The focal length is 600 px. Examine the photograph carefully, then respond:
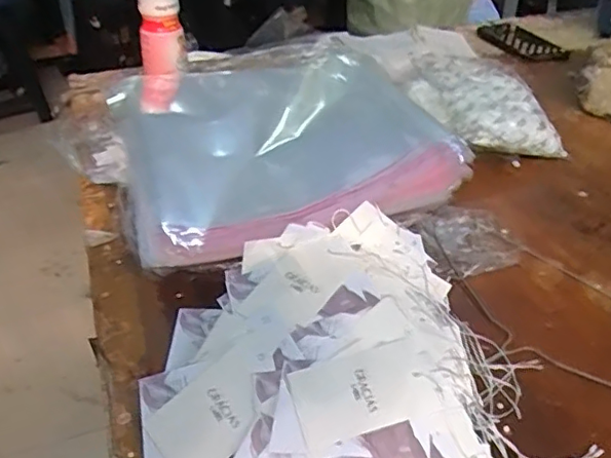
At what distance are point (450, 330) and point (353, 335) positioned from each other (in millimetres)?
80

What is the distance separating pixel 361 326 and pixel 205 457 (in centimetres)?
14.2

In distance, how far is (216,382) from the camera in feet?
1.407

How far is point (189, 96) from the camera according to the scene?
84.7 centimetres

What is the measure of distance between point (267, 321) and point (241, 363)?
0.132 ft

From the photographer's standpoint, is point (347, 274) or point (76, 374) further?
point (76, 374)

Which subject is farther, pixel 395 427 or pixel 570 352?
pixel 570 352

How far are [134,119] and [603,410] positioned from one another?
58.0cm

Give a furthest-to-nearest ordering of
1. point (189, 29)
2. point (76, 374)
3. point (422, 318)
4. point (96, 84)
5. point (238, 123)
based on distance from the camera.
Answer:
point (189, 29), point (76, 374), point (96, 84), point (238, 123), point (422, 318)

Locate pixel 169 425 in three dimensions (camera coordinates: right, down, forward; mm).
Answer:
(-95, 137, 421)

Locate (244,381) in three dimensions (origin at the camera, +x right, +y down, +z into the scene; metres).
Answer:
(-0.043, 0.108, 0.427)

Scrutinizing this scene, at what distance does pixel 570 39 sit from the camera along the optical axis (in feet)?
3.710

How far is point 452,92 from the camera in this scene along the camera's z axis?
0.755m

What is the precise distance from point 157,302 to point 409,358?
0.242m

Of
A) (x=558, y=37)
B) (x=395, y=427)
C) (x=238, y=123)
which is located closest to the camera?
(x=395, y=427)

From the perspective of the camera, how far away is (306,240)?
0.513 meters

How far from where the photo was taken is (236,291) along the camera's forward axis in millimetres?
495

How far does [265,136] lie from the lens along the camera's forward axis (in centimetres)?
68.7

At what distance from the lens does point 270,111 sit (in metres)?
0.719

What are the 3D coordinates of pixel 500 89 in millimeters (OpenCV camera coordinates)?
(248, -177, 770)

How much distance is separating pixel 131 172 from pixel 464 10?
186.4 centimetres

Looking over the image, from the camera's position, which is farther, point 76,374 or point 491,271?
point 76,374

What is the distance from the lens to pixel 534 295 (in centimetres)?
55.0
